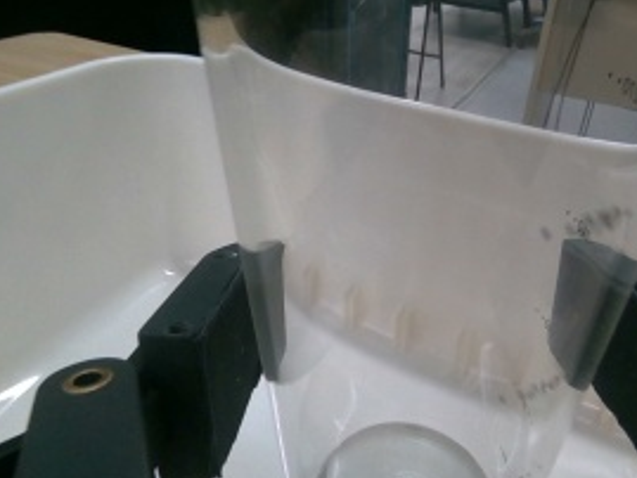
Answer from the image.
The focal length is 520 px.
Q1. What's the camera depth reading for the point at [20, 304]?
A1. Looks like 7.1 inches.

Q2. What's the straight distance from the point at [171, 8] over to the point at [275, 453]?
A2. Just about 38.0 inches.

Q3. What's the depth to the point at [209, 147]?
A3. Its depth is about 8.0 inches.

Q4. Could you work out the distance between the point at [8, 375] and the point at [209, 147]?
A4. ~4.1 inches

